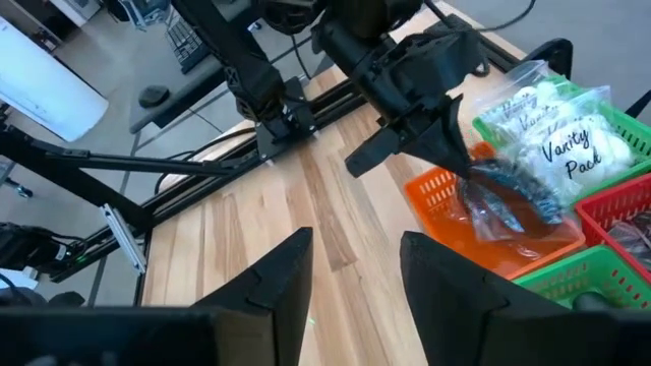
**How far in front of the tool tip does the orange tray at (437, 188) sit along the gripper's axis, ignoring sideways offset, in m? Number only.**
0.289

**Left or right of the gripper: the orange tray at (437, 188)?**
right

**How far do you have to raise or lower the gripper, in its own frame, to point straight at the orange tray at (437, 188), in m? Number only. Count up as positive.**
-0.095

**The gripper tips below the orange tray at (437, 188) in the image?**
yes

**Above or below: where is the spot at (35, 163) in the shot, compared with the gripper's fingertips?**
above

